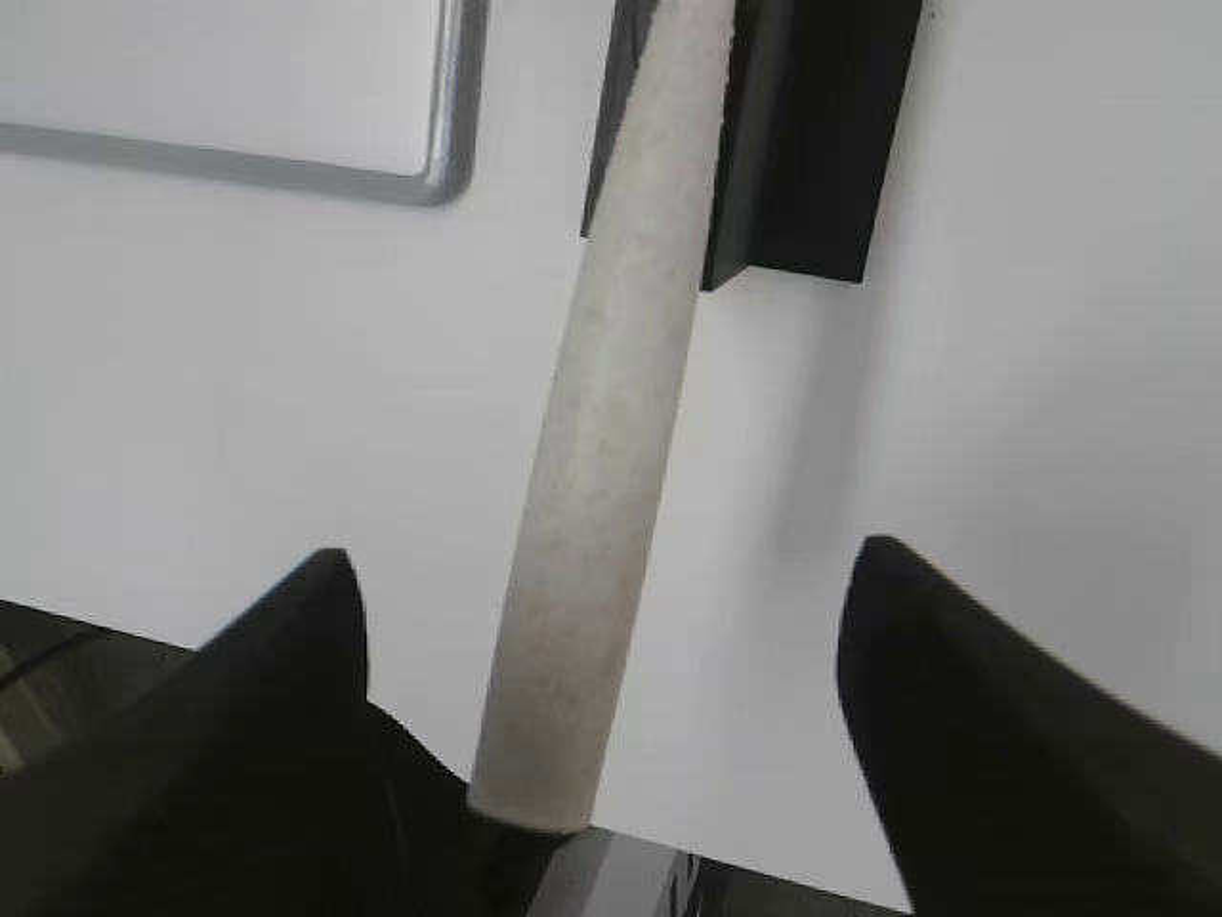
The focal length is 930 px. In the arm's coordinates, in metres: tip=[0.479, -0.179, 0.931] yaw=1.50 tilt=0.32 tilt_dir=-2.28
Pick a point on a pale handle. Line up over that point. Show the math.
Pale handle: pixel (600, 421)
Where the gripper would land: (622, 590)
Gap right in the image ~ -0.003 m
Gap up in the image ~ 0.024 m
Image right, in the arm's axes = (cos(yaw), sin(yaw)) = (cos(1.50), sin(1.50)) = (0.071, 0.997)
Image up, in the arm's axes = (-sin(yaw), cos(yaw)) = (-0.997, 0.071)
Move = gap right * image right + gap up * image up = -0.003 * (0.071, 0.997) + 0.024 * (-0.997, 0.071) = (-0.024, -0.001) m
New position = tip + move = (0.479, -0.179) + (-0.024, -0.001) = (0.455, -0.180) m
Distance to move = sqrt((-0.024)**2 + (-0.001)**2) = 0.024 m
Lined up before the move (within 0.02 m)? 0.024 >= 0.02, so no
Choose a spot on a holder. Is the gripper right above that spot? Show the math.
Holder: pixel (810, 134)
Where the gripper would land: (622, 590)
Gap right in the image ~ 0.017 m
Gap up in the image ~ 0.068 m
Image right, in the arm's axes = (cos(yaw), sin(yaw)) = (cos(1.50), sin(1.50)) = (0.071, 0.997)
Image up, in the arm's axes = (-sin(yaw), cos(yaw)) = (-0.997, 0.071)
Move = gap right * image right + gap up * image up = 0.017 * (0.071, 0.997) + 0.068 * (-0.997, 0.071) = (-0.067, 0.022) m
New position = tip + move = (0.479, -0.179) + (-0.067, 0.022) = (0.412, -0.157) m
Distance to move = sqrt((-0.067)**2 + 0.022**2) = 0.071 m
Lined up (within 0.02 m)? 0.071 >= 0.02, so no
